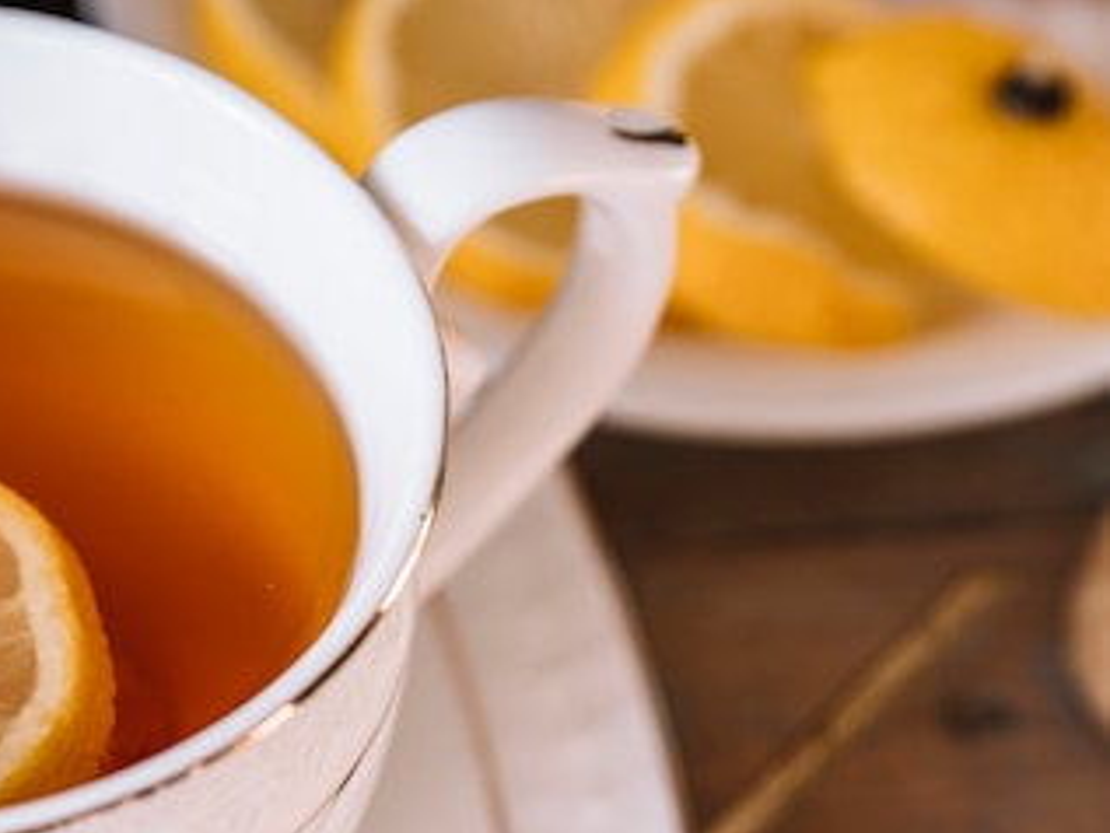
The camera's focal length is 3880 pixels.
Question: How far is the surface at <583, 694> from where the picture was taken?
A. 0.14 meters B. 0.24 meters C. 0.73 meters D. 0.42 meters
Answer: D

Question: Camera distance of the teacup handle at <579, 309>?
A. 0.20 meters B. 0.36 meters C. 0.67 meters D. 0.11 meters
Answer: B

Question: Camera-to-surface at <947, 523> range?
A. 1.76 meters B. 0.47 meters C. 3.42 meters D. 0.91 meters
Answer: B

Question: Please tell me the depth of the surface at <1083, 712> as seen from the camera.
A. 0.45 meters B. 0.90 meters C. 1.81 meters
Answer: A

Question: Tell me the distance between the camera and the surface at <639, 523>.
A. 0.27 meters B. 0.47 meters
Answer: B

